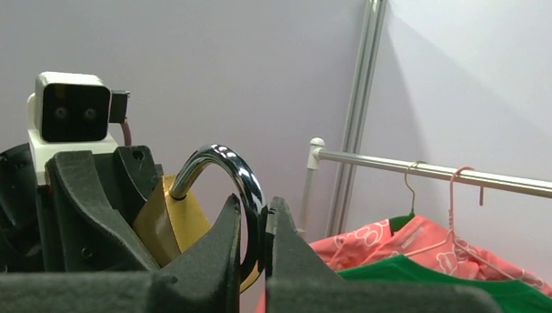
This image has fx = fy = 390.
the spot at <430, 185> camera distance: 0.820 m
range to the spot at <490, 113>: 0.751 m
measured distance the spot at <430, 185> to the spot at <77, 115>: 0.736 m
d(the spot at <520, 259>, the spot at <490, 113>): 0.278 m
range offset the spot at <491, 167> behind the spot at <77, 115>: 0.488 m
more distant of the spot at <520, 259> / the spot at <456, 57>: the spot at <456, 57>
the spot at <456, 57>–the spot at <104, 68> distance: 0.716 m
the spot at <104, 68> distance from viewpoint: 0.705 m
